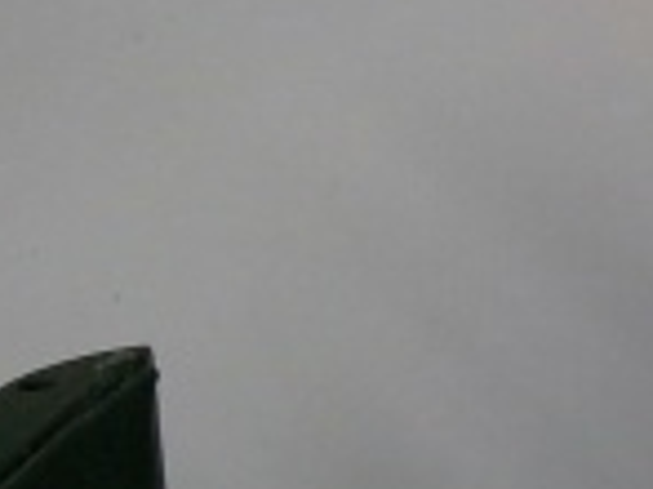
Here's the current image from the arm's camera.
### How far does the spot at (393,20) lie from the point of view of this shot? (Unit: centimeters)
It's 22.3 cm away.

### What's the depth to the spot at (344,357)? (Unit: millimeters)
Roughly 172 mm.

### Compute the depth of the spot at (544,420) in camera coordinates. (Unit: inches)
Roughly 6.1 in from the viewpoint.

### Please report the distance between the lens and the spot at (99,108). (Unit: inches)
Estimated at 9.0 in.

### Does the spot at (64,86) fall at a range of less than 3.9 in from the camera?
No

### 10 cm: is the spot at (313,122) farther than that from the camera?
Yes

